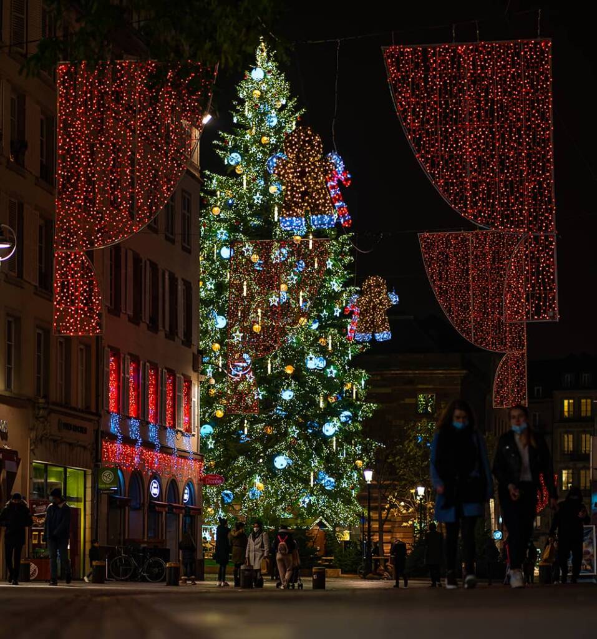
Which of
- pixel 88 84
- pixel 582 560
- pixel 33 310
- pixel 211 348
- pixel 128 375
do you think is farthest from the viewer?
pixel 211 348

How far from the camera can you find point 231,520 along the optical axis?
206ft

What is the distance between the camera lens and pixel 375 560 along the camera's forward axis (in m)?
60.2

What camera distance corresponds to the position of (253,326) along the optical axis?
58.7 meters

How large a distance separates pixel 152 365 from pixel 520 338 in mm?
15397

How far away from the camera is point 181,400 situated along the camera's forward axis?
57.4 meters

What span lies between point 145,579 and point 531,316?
12.3 m

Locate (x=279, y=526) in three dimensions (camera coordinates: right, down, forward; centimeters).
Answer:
(-64, 709, 6056)

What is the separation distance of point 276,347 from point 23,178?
16777 mm

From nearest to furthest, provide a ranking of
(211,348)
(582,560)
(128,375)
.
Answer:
(582,560)
(128,375)
(211,348)

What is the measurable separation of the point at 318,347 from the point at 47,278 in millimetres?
21501

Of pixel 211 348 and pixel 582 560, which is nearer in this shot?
pixel 582 560

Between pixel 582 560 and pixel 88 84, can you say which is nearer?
pixel 88 84

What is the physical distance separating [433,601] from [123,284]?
38414 mm

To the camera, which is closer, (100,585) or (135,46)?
(100,585)

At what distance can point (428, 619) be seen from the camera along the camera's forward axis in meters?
10.5

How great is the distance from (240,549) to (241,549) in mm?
16

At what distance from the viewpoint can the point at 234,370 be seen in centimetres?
5969

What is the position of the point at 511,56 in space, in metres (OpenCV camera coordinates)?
(3.03, -3.74, 25.22)

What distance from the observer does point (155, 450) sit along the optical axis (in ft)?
175

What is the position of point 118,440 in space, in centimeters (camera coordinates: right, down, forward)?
(-500, 336, 4928)

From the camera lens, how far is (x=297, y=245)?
53.3m

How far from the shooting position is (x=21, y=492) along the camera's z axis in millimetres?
41469
